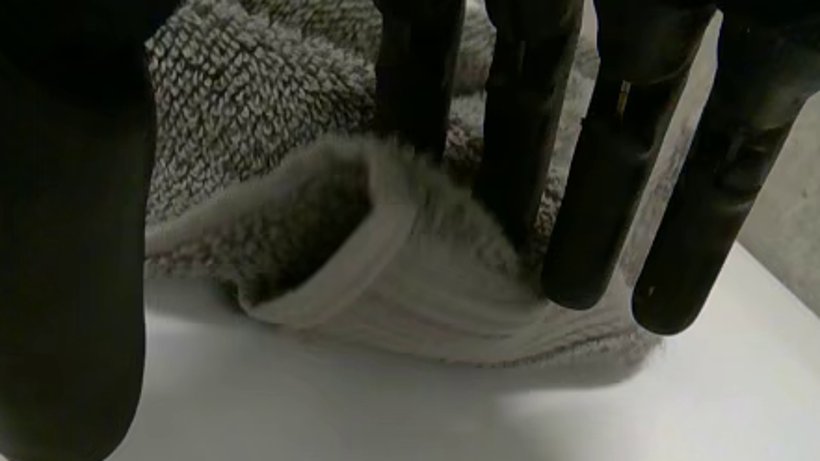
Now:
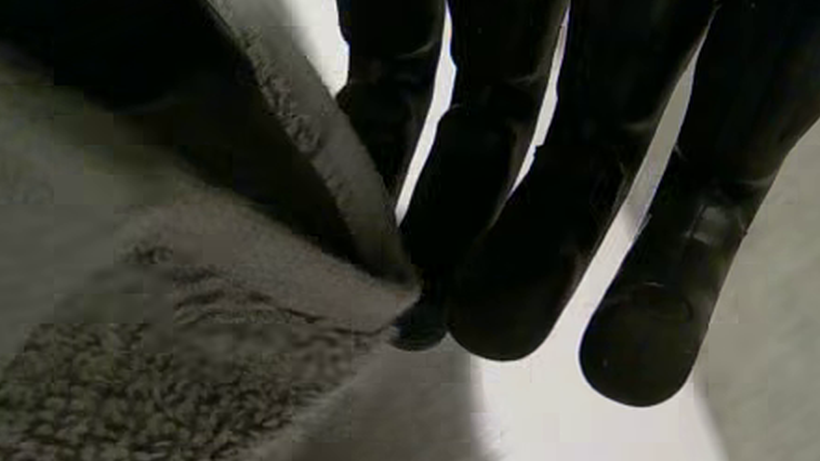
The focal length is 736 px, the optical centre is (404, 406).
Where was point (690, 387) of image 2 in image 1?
out of view
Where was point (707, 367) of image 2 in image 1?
out of view
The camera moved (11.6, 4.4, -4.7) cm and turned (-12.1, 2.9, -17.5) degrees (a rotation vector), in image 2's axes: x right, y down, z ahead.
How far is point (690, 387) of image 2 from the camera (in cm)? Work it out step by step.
In image 1: out of view, so can't triangulate
Estimated depth ≈ 56.3 cm
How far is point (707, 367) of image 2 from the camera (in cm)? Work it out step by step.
In image 1: out of view, so can't triangulate
Estimated depth ≈ 56.6 cm
